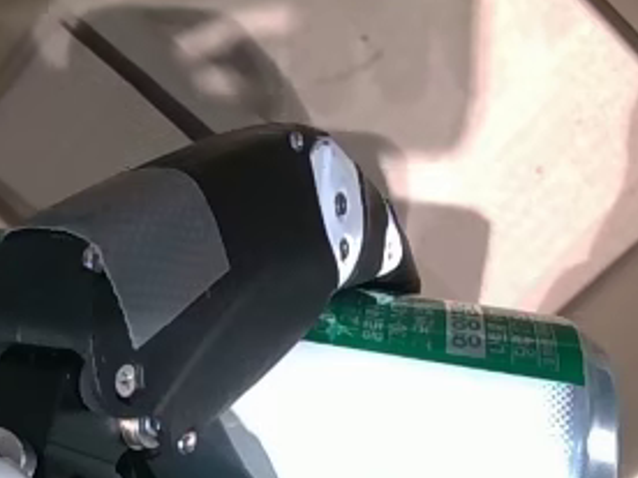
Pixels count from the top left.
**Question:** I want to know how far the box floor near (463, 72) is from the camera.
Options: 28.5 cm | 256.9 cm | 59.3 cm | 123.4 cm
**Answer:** 28.5 cm

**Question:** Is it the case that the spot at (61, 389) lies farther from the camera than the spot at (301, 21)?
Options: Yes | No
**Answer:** No

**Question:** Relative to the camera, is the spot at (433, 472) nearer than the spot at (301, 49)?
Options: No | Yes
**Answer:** Yes

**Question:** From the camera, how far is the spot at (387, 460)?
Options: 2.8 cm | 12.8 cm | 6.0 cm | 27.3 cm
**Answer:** 12.8 cm

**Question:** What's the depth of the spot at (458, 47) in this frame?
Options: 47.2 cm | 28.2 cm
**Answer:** 28.2 cm

